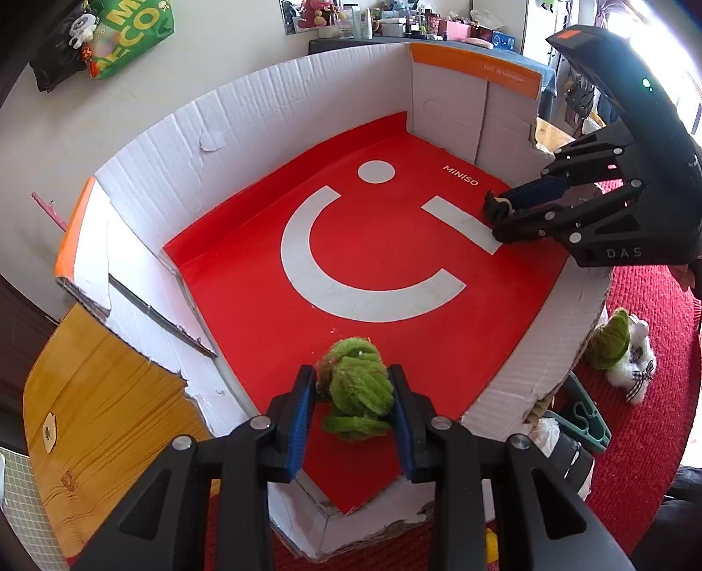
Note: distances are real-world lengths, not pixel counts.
Input: I'm wondering how far the spot at (273, 354) is from the spot at (190, 221). Roughly is fine.
Output: Roughly 116 millimetres.
Input: I want to know how far the spot at (190, 221) is from the camera. Roughly is fine.
Output: Roughly 163 millimetres.
Input: Guess how far the spot at (417, 381) is from the lens. Roughly is fine.
Output: Roughly 128 millimetres.
Input: Work out how far the spot at (483, 262) is from the camera's viewpoint. Roughly is fine.
Output: Roughly 158 millimetres.
Input: Using depth, how far is the spot at (417, 381) from the spot at (483, 262)? Roughly is fine.
Output: Roughly 89 millimetres.
Input: What's the depth of the spot at (273, 354) in this frame? Roughly is fine.
Output: Roughly 144 millimetres.
